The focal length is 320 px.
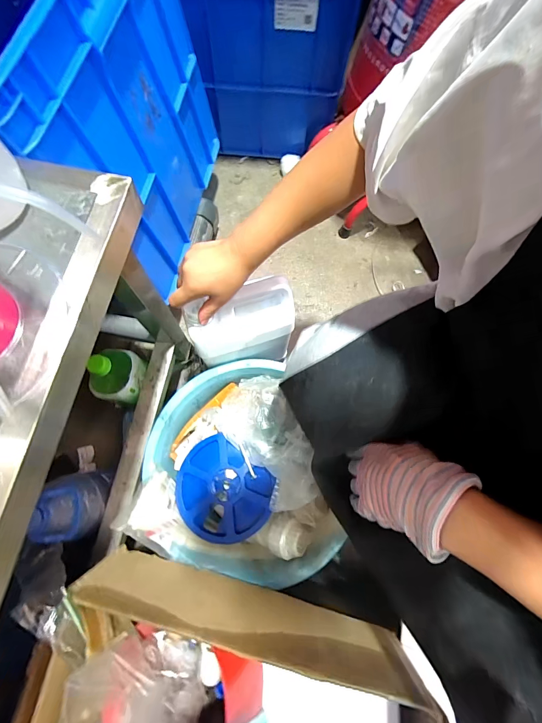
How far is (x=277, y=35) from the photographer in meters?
0.64

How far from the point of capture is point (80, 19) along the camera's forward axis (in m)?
0.36

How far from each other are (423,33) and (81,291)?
0.63 metres

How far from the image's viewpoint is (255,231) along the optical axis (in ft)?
1.25

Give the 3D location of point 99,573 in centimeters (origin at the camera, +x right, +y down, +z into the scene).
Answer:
(-21.9, 27.1, 40.4)

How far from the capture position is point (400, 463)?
12.14 inches

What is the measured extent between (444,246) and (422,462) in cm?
19.2

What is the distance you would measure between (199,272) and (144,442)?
12.54 inches

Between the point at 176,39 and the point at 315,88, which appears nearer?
the point at 176,39

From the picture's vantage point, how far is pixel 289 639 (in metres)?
0.38

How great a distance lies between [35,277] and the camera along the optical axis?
268 mm

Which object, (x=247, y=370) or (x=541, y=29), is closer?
(x=541, y=29)

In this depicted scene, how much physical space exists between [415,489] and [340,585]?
1.388 ft

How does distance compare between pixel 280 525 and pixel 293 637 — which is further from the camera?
pixel 280 525

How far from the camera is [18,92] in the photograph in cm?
30.2

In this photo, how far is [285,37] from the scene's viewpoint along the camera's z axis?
64.2 centimetres

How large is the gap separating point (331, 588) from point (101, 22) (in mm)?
903

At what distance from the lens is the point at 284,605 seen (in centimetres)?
44.5

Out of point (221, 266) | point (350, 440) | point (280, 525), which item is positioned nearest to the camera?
point (350, 440)

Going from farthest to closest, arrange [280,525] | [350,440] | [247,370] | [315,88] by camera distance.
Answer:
[315,88], [247,370], [280,525], [350,440]

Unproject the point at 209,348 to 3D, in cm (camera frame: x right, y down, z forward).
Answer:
(-10.1, -2.1, 51.7)

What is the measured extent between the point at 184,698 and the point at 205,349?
46.0 centimetres

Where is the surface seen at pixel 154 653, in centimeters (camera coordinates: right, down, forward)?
(-15.4, 38.8, 42.0)
